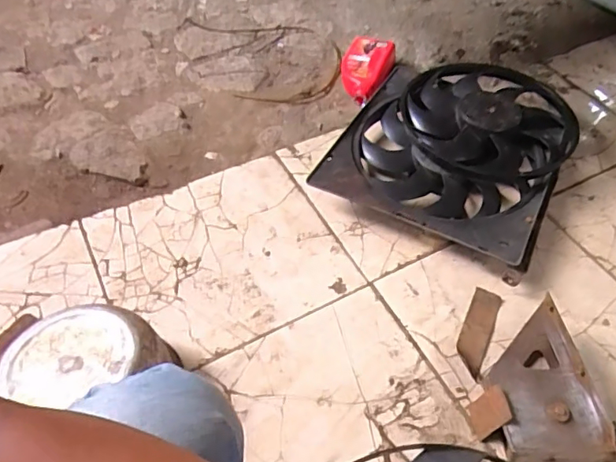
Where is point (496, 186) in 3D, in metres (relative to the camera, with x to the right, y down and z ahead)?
(0.376, -0.089, 0.992)

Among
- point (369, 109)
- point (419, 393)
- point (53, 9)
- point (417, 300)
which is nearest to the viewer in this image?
point (419, 393)

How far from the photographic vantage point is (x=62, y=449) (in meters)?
0.267

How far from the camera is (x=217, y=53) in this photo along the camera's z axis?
128.3 centimetres

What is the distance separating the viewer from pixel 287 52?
1.316 meters

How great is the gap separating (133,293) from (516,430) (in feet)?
2.085

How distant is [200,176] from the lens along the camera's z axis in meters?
1.062

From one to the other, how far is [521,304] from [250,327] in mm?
461

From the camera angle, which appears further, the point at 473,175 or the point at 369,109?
the point at 369,109

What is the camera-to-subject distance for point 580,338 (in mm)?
812

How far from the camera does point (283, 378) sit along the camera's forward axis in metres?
0.811

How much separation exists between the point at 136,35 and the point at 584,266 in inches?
44.76

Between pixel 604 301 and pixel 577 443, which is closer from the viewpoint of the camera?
pixel 577 443

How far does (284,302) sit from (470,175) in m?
0.439

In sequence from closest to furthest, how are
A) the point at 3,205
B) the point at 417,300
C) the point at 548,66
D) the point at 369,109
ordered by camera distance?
1. the point at 417,300
2. the point at 3,205
3. the point at 369,109
4. the point at 548,66

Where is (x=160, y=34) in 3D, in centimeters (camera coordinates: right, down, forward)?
(-35.6, -48.4, 131.9)

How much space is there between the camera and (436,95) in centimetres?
108.6

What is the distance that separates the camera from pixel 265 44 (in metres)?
1.330

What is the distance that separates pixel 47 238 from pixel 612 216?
1.045m

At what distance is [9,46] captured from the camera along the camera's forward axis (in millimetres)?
1266

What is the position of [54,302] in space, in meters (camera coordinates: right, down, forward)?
(-0.399, 0.114, 0.891)

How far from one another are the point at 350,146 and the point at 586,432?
0.625m

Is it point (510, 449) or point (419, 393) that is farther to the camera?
point (419, 393)
